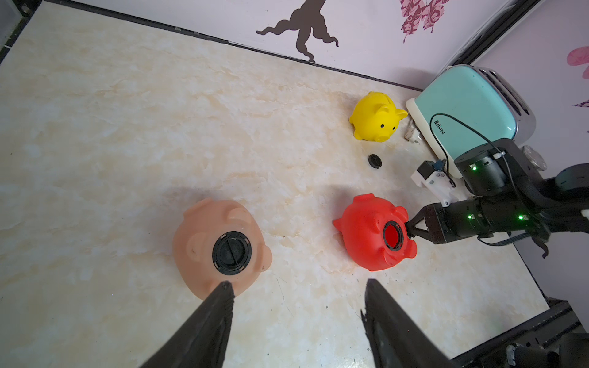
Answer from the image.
Which side of the peach piggy bank at (x=221, y=251) needs a block so the red piggy bank at (x=371, y=224) can't slide sideways into it, right or left, from the camera's view? Right.
When shrinking the frame from the left edge only, which survives the crop longest, the peach piggy bank at (x=221, y=251) or the red piggy bank at (x=371, y=224)? The red piggy bank.
